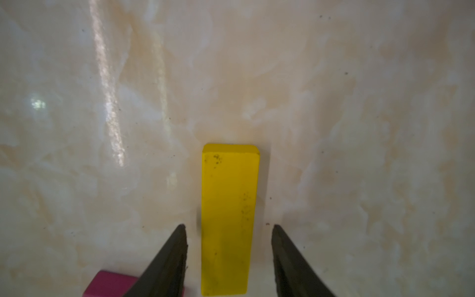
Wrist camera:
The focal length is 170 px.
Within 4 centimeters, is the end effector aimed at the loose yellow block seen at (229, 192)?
yes

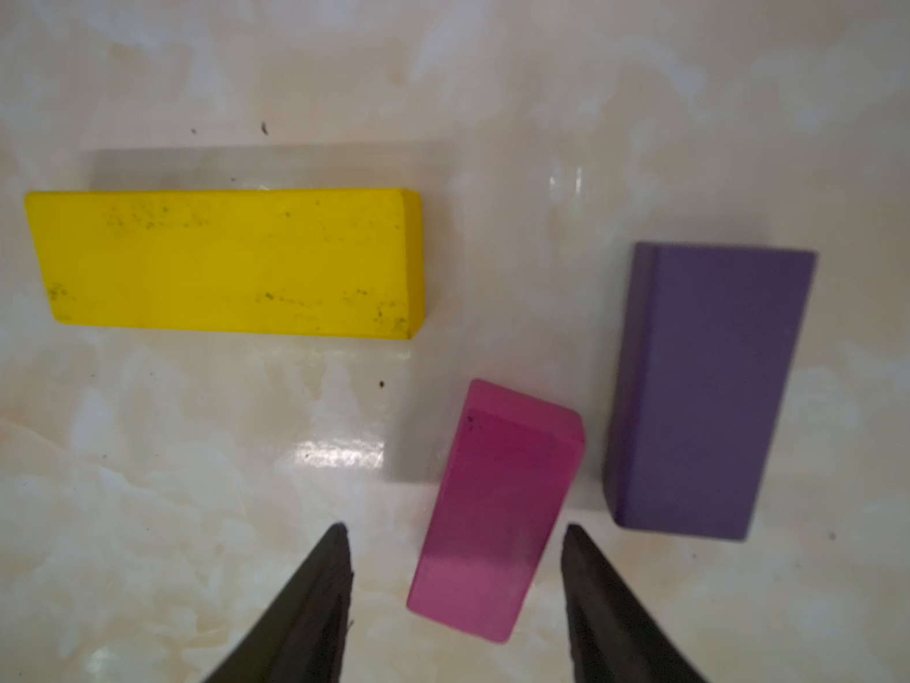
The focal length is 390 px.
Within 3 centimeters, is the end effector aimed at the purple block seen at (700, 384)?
no

